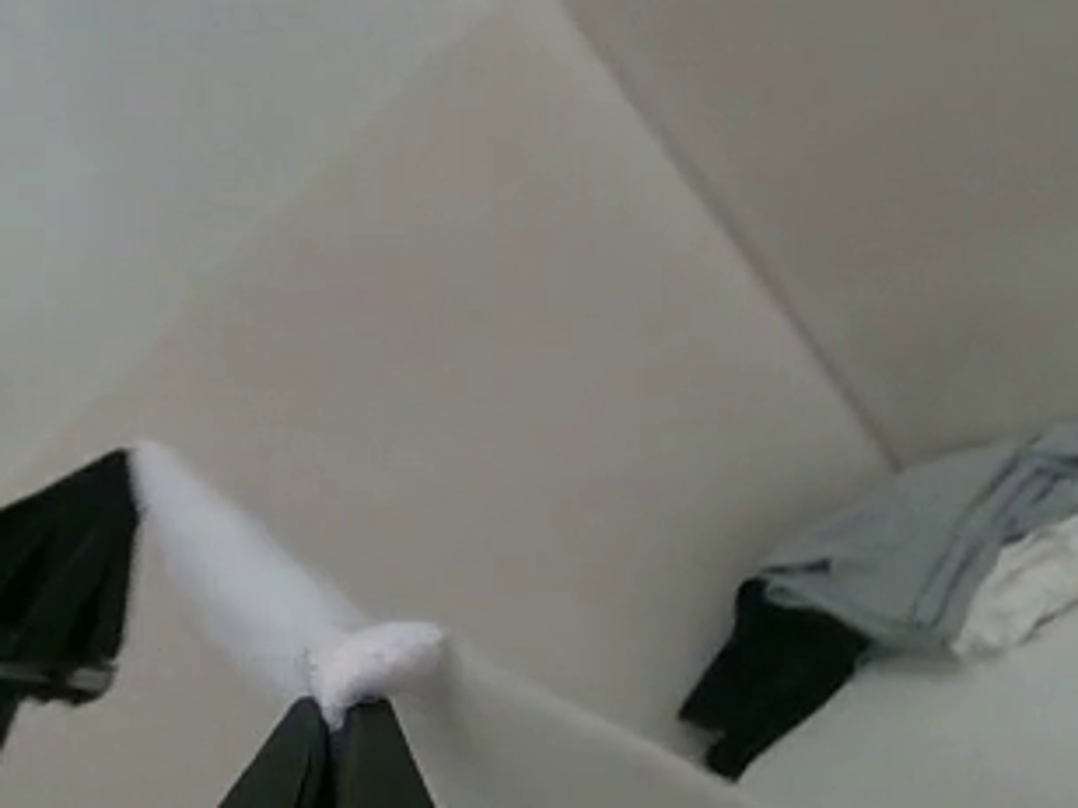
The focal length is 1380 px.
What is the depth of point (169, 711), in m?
0.93
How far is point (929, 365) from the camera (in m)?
1.09
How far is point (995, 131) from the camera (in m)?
0.87
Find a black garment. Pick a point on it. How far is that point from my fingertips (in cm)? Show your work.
Where the fingertips would meet: at (341, 726), depth ≈ 14.9 cm
Black garment: at (764, 683), depth ≈ 107.7 cm
Forward = object depth - fingertip depth = 107.7 - 14.9 = 92.8 cm
Right of the fingertips ≈ 30.0 cm
Down from the fingertips ≈ 8.7 cm
Distance = sqrt(forward^2 + right^2 + down^2) = sqrt(92.8^2 + 30.0^2 + 8.7^2) = 97.9 cm
